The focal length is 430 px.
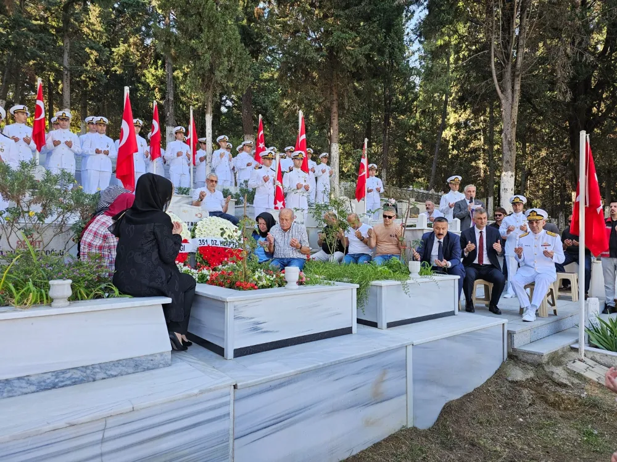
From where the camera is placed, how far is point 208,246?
5121 millimetres

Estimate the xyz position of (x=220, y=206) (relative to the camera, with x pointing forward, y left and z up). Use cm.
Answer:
(888, 180, 51)

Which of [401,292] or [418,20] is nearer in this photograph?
[401,292]

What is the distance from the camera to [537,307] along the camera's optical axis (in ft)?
19.1

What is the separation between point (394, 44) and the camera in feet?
51.3

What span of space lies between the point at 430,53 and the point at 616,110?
7.62 meters

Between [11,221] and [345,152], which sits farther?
[345,152]

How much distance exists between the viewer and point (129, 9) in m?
16.4

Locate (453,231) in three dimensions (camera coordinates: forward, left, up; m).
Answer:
(9.53, -3.20, -0.01)

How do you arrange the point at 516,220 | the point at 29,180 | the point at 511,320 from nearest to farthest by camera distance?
1. the point at 29,180
2. the point at 511,320
3. the point at 516,220

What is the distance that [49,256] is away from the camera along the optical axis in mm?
3373

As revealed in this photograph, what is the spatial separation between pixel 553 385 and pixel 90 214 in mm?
5642

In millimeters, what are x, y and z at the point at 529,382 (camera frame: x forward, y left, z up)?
(4664, -2382, -1631)

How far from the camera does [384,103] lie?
22438 millimetres

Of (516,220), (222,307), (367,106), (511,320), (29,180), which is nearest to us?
(222,307)

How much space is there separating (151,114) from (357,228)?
1863cm

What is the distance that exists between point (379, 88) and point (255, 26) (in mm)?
7752

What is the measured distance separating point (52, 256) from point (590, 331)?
621 cm

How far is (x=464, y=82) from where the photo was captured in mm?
16828

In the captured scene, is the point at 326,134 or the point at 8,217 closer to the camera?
the point at 8,217

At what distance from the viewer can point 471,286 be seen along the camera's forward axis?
19.9 ft

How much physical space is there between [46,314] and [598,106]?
19316 mm

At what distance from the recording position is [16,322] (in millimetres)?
2484
